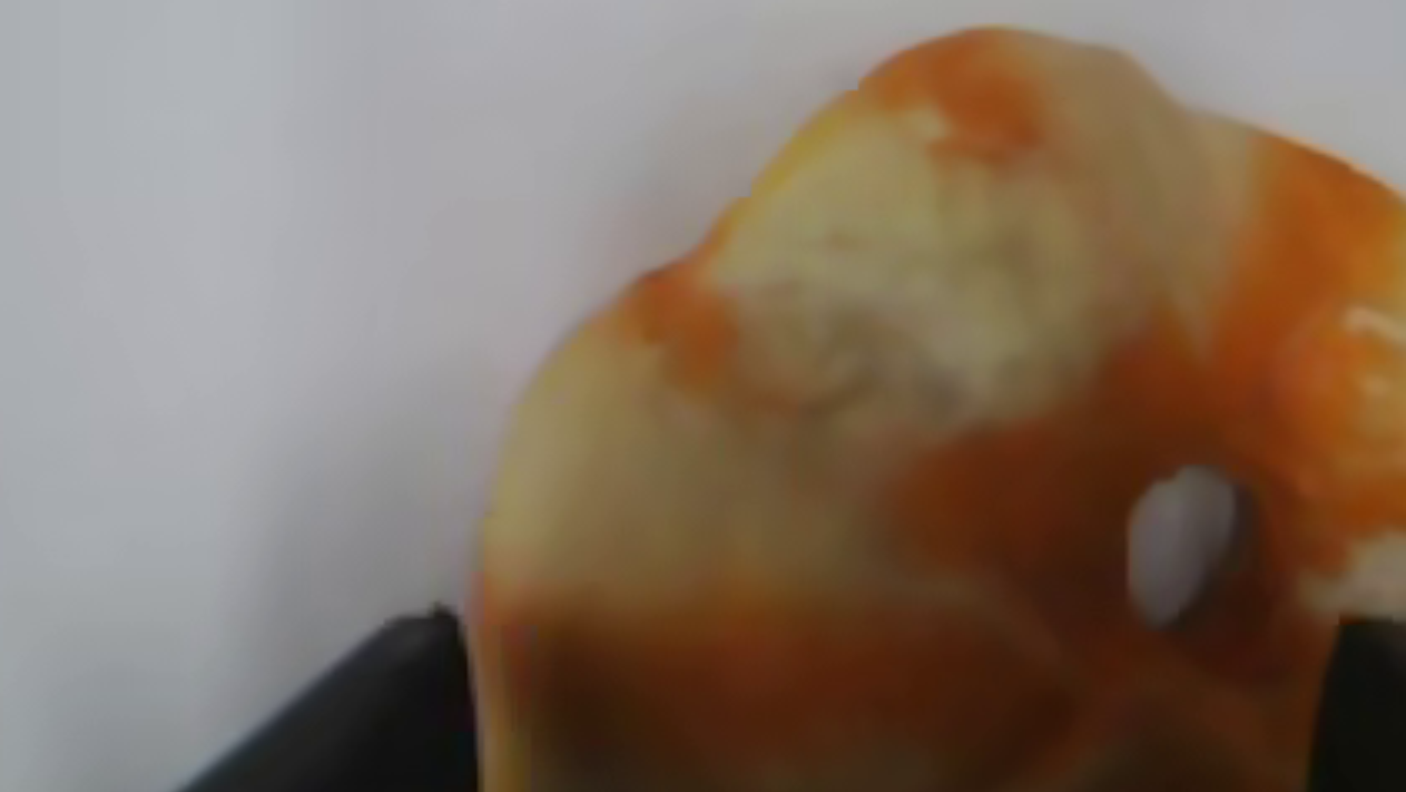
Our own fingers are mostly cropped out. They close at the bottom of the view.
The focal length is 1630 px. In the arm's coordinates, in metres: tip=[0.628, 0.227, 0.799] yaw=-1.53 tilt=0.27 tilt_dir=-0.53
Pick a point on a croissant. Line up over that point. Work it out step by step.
Croissant: at (1063, 563)
Going straight down, the gripper lands at: (898, 755)
Gap right in the picture ≈ 0.014 m
Gap up in the picture ≈ 0.013 m
Picture right, in the arm's axes = (cos(yaw), sin(yaw)) = (cos(-1.53), sin(-1.53)) = (0.041, -0.999)
Picture up, in the arm's axes = (-sin(yaw), cos(yaw)) = (0.999, 0.041)
Move = gap right × picture right + gap up × picture up = 0.014 × (0.041, -0.999) + 0.013 × (0.999, 0.041) = (0.014, -0.013) m
Goal = tip + move = (0.628, 0.227) + (0.014, -0.013) = (0.642, 0.214) m
Distance to move = √(0.014² + (-0.013)²) = 0.019 m
Lined up to begin with (within 0.02 m)? 0.019 < 0.02, so yes
